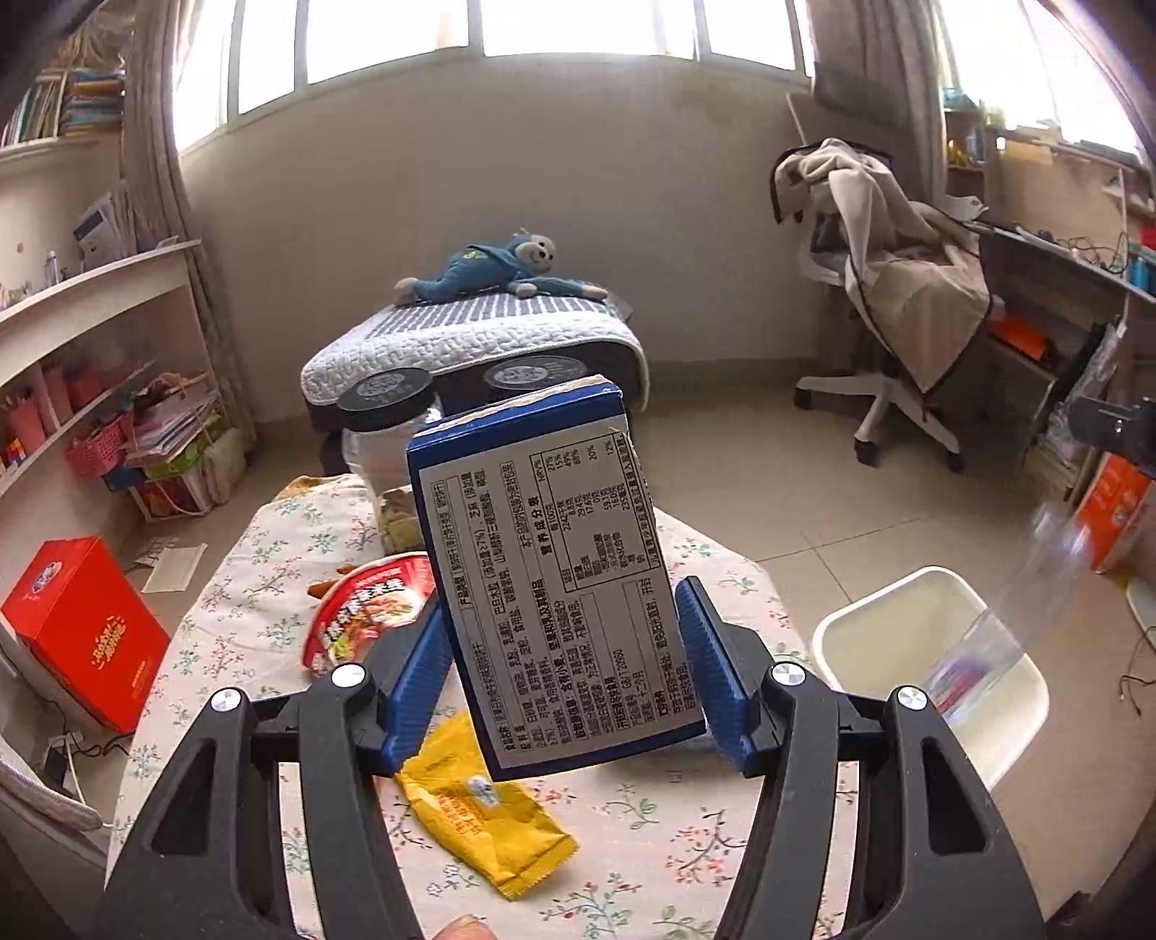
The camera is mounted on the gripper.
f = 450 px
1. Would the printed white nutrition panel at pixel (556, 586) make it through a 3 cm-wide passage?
no
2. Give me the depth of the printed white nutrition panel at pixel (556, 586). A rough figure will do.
10 cm
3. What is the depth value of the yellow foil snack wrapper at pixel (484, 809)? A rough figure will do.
21 cm
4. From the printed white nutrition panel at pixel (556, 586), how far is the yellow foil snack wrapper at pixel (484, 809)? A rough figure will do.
21 cm
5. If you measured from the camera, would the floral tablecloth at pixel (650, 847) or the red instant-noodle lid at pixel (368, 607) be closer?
the floral tablecloth
